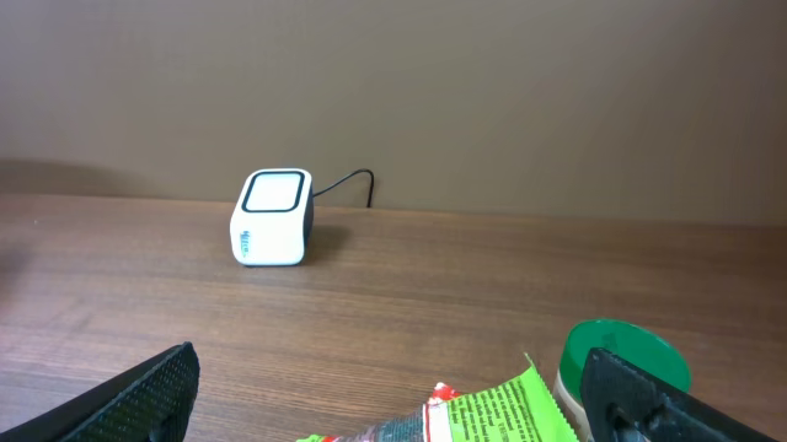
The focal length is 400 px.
State the distance between the gripper fingertips and the green lid.
About 217 mm.
